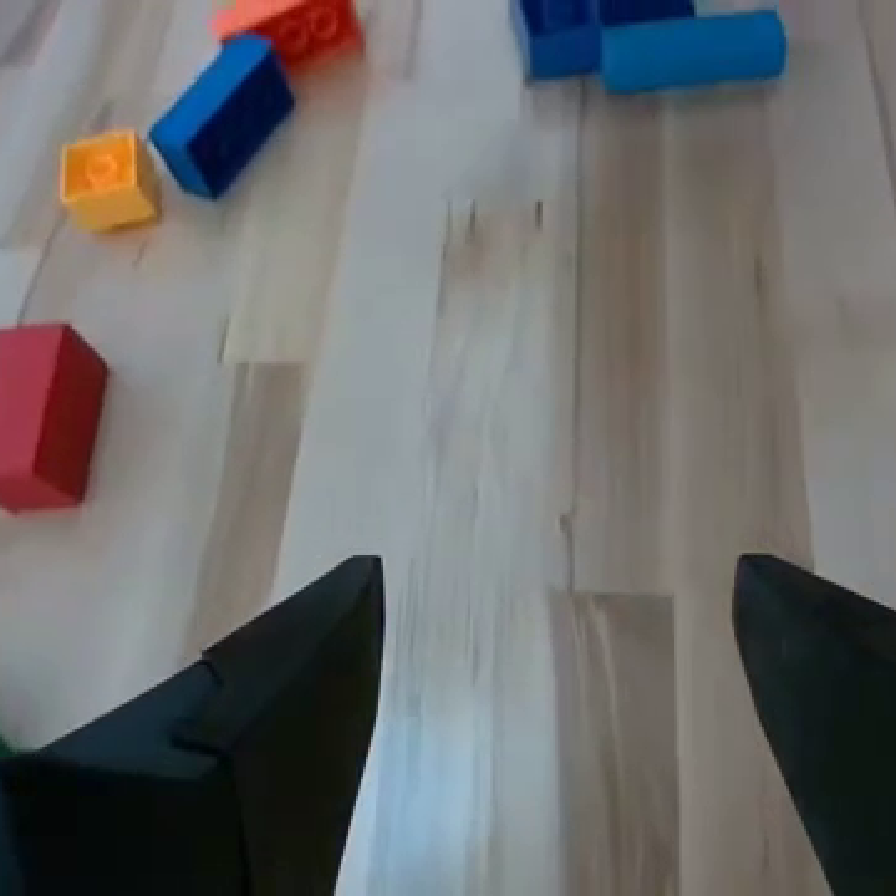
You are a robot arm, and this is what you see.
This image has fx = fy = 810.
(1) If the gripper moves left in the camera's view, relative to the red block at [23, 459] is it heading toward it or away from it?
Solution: toward it
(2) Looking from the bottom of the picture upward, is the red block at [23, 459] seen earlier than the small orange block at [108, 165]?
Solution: yes
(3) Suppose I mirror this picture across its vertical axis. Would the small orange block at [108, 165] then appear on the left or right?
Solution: right
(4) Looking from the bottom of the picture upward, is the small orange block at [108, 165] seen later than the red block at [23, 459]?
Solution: yes
